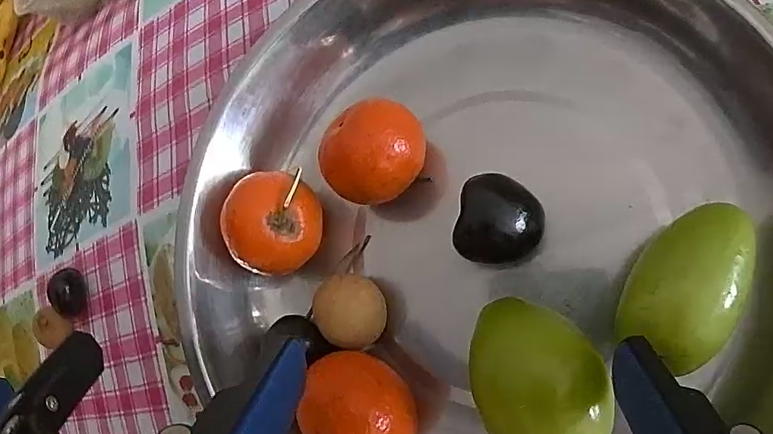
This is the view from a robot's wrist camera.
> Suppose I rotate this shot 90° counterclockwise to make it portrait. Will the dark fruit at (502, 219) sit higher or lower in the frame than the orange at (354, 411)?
higher
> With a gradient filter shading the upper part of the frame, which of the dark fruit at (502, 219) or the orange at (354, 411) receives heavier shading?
the dark fruit
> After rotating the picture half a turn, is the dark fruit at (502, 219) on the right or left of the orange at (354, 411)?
left
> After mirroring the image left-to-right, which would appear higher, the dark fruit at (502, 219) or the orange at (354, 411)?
the dark fruit
